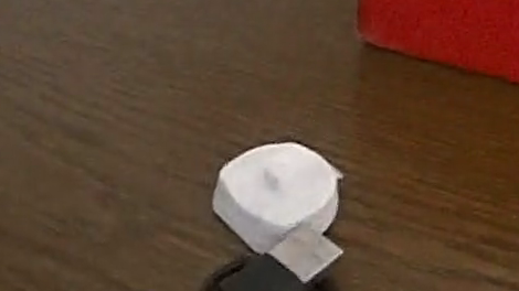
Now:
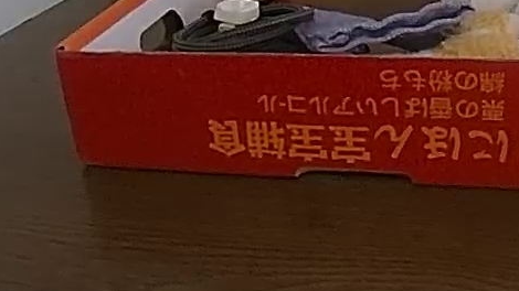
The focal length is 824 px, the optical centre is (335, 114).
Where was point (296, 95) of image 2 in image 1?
out of view
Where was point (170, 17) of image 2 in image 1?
out of view
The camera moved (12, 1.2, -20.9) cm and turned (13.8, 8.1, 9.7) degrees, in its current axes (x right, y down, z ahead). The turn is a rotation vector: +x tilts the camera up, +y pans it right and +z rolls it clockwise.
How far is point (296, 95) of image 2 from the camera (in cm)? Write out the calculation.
Same point in image 1: out of view, so can't triangulate
Estimated depth: about 40.2 cm
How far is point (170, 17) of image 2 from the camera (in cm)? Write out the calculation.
Same point in image 1: out of view, so can't triangulate
Estimated depth: about 55.2 cm
